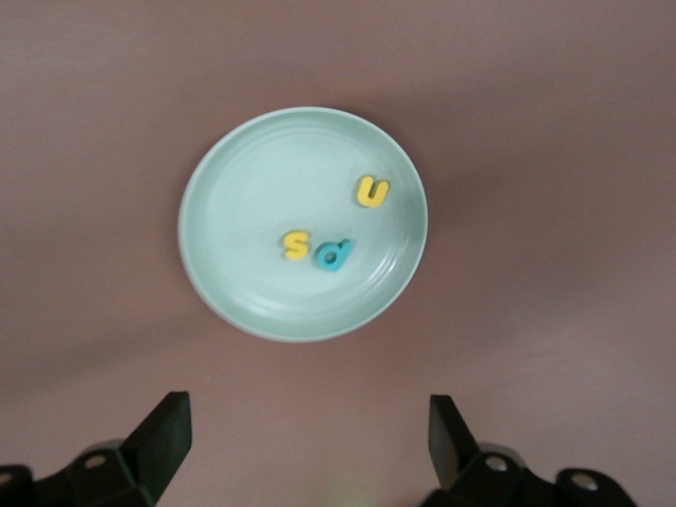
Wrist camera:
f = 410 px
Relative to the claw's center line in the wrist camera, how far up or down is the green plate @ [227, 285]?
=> Up by 12 mm
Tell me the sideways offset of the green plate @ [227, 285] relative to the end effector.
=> Left by 84 mm
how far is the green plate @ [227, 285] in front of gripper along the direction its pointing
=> 188 mm
